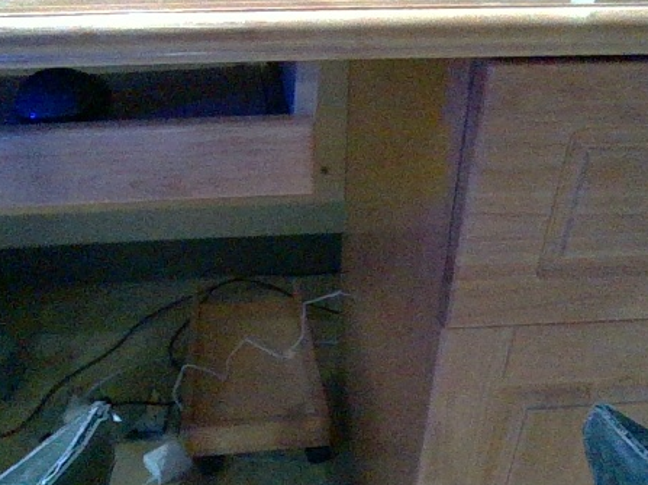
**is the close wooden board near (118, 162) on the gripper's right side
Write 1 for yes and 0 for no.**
0

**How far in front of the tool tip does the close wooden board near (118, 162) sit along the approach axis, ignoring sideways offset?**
roughly 25.7 cm

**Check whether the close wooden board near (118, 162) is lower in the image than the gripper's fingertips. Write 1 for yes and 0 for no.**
0

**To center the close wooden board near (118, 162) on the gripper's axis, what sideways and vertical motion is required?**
left: 11.5 cm; down: 3.2 cm

